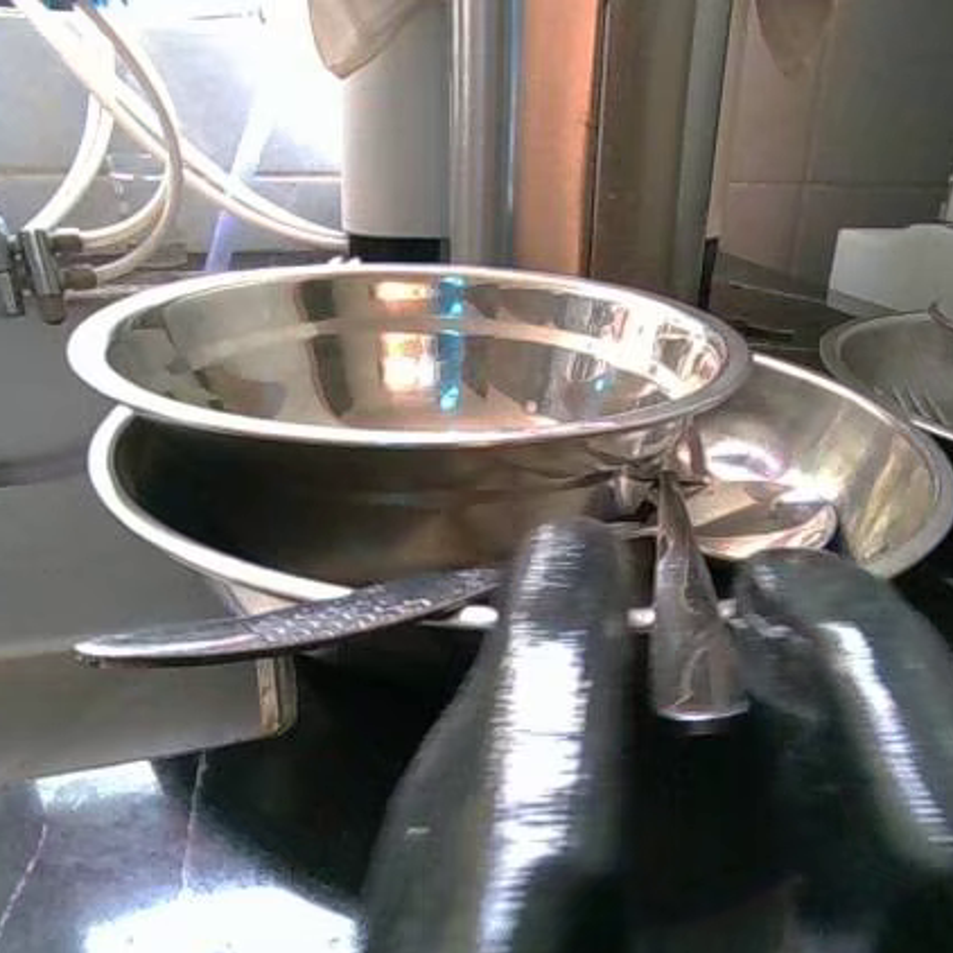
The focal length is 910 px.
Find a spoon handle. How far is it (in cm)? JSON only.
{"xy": [391, 604], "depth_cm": 12.9}
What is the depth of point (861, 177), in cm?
69.2
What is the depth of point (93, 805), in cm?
13.2
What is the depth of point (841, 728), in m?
0.068
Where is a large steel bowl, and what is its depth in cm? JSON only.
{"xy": [430, 412], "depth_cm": 23.9}
